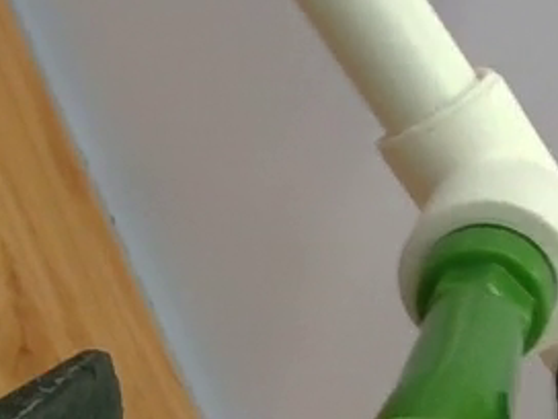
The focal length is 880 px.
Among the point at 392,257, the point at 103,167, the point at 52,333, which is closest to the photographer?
the point at 52,333

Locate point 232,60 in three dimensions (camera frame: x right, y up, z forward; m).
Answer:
(-0.037, 0.126, 0.766)

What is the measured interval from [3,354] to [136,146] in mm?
264

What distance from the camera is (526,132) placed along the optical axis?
20.1 cm

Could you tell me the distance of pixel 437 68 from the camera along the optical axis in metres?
0.197

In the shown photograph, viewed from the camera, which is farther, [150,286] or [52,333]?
[150,286]

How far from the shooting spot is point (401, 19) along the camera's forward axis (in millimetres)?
196

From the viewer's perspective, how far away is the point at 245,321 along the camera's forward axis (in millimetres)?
749

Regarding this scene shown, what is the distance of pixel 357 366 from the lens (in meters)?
0.701

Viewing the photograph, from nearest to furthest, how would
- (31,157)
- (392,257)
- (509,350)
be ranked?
1. (509,350)
2. (392,257)
3. (31,157)

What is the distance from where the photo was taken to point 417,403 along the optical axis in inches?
4.82

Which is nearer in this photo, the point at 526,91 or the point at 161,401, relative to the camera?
the point at 526,91

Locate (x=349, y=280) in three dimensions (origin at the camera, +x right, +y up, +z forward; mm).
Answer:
(58, -58, 709)

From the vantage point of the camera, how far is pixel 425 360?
0.449ft

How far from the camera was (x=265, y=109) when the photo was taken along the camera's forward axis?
0.749 m

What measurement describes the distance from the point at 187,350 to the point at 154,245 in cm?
9.9

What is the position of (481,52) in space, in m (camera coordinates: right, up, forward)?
(0.155, 0.119, 0.669)

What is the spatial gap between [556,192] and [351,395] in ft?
1.770

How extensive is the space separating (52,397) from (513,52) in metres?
0.593

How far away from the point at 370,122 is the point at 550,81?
144 mm

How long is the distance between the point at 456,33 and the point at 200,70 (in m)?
0.228

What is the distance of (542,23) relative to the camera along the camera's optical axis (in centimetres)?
64.9

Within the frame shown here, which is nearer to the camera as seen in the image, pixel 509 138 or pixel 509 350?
pixel 509 350
